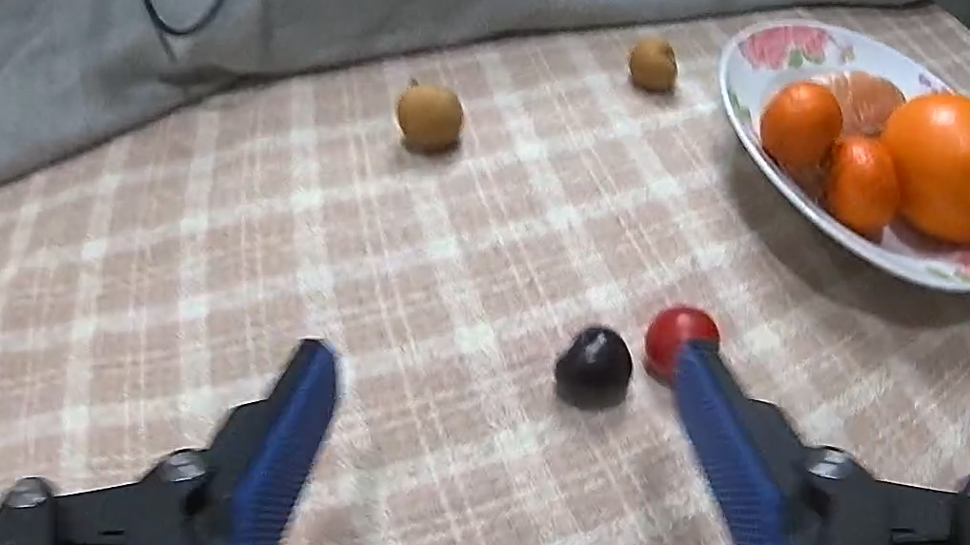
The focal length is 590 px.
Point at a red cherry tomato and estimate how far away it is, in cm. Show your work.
Position in the image: (679, 324)
Edge pixels: (646, 360), (707, 314)
Size in the image = √((707 - 646)² + (360 - 314)²) = 76 px
Actual size ≈ 2.4 cm
Depth = focal length × actual size / size in the image = 590 × 2.4 / 76 = 18.6 cm
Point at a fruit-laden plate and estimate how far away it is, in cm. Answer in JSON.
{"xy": [764, 57], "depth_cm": 27.4}
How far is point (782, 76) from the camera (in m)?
0.276
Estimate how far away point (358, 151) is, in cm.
24.7
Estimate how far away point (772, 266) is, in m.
0.217
